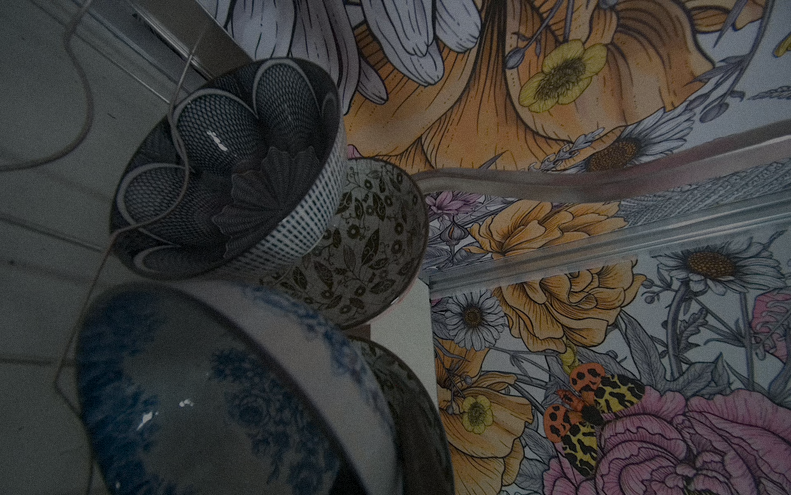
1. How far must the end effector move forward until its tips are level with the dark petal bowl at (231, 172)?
10.9 centimetres
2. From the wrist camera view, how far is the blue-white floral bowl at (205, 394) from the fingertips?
8.2 centimetres
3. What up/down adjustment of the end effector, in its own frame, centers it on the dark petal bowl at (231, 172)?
5.8 centimetres up
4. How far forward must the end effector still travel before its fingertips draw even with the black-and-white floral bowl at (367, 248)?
14.2 centimetres
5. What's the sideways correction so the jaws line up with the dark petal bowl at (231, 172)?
9.1 centimetres to the left
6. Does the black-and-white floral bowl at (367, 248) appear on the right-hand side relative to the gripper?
no
